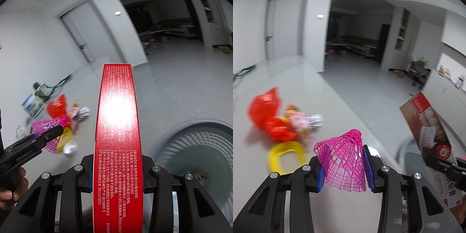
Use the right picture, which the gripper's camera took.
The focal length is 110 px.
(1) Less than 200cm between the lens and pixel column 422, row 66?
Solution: Nope.
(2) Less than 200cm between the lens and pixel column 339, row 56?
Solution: Nope.
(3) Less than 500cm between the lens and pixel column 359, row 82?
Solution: Yep.
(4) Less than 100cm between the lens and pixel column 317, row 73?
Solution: Yep.
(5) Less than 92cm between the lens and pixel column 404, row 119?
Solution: Nope.
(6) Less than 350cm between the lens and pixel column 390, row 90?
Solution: Yep.
